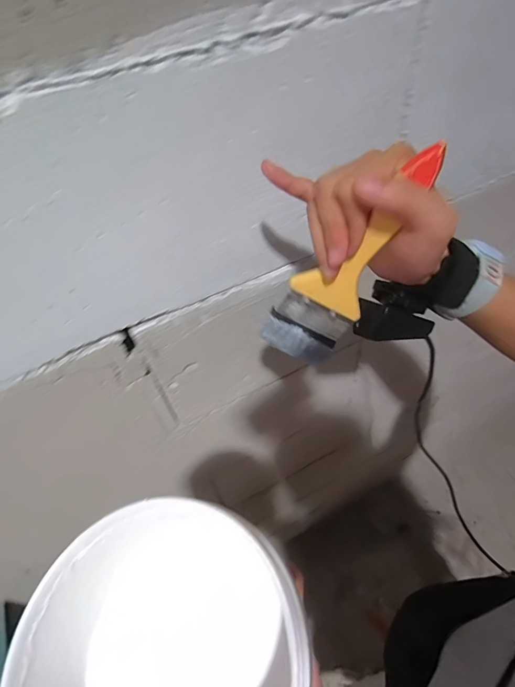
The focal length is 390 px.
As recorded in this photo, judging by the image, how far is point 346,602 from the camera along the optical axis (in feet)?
4.00

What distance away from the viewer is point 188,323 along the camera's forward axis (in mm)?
405

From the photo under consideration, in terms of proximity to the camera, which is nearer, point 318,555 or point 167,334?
point 167,334

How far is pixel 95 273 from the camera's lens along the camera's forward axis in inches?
12.43

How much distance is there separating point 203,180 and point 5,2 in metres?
0.14

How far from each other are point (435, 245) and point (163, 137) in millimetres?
193

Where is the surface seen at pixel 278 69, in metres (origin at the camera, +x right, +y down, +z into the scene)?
(0.015, -0.191, 0.273)

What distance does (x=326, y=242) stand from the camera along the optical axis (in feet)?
0.84

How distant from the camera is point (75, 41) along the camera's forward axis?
0.22 m

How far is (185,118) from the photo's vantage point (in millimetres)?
267

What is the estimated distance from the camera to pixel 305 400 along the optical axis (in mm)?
656

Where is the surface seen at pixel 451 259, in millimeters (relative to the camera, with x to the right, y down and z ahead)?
(134, -58, 271)

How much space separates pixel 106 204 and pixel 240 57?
134 mm

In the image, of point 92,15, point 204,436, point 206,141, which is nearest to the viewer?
point 92,15

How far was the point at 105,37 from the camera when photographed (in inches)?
8.70

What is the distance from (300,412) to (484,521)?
3.645 ft

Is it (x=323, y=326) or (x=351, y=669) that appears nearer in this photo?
(x=323, y=326)

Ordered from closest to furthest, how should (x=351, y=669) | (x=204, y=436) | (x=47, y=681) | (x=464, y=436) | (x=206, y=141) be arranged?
(x=47, y=681) < (x=206, y=141) < (x=204, y=436) < (x=351, y=669) < (x=464, y=436)

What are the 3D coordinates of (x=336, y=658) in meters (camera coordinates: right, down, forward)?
(0.229, 0.910, 1.128)

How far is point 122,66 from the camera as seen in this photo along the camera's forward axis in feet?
0.76

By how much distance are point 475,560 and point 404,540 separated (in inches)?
8.58

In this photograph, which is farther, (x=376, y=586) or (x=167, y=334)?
(x=376, y=586)

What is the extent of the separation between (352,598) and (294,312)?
126.7cm
